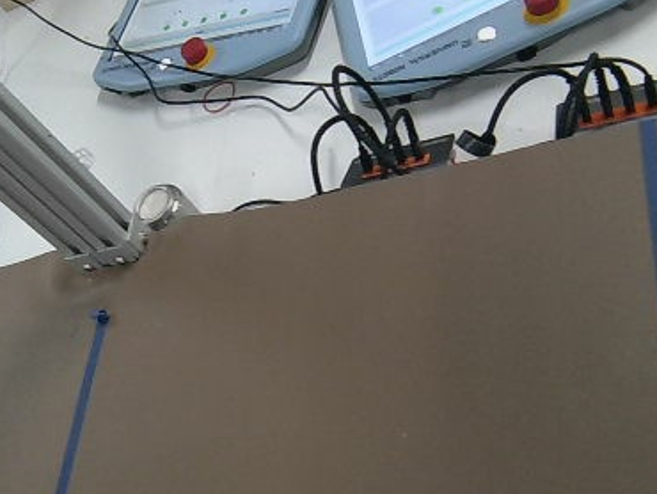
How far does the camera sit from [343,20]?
0.842 m

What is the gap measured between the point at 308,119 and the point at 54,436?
39.7cm

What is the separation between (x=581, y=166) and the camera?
1.753ft

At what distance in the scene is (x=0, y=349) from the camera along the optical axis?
0.670m

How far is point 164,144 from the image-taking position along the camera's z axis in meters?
0.903

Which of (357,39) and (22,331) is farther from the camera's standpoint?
(357,39)

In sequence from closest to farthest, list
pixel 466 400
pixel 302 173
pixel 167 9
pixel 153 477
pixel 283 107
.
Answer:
pixel 466 400, pixel 153 477, pixel 302 173, pixel 283 107, pixel 167 9

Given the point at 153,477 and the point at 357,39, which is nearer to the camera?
the point at 153,477

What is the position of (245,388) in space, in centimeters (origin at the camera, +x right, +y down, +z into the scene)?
(-5.5, 9.5, 54.4)

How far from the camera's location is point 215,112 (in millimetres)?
891

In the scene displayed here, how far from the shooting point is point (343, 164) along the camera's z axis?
2.504 ft

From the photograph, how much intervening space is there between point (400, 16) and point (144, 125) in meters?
0.316

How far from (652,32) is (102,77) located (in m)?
0.601

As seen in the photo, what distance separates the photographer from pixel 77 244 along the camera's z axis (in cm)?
63.8

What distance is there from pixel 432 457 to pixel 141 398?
22.2 cm

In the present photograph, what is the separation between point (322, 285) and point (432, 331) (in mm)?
91

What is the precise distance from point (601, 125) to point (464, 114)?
0.427 feet

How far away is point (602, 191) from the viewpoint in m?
0.519

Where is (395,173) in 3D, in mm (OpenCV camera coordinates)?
(52, -59, 674)

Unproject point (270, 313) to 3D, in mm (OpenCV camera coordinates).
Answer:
(-40, 46, 571)

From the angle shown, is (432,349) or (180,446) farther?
(180,446)

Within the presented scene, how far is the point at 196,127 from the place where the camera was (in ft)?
2.932

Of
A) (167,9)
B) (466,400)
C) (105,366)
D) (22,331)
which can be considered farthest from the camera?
(167,9)
